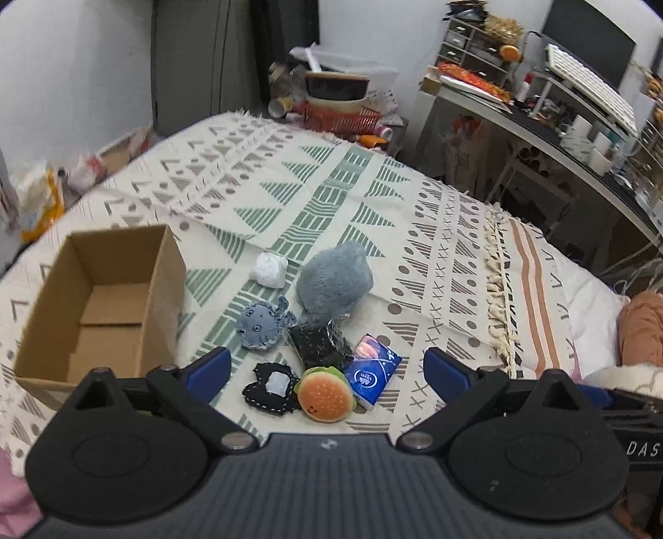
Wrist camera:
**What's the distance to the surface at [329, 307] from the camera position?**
Around 32.8 centimetres.

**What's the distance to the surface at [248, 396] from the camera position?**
Around 28.6 centimetres.

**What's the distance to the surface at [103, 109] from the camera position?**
Around 104.5 centimetres.

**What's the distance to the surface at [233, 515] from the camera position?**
Around 3.8 centimetres.

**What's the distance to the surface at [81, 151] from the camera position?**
Around 103.4 centimetres.

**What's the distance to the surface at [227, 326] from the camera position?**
Around 35.0 centimetres.

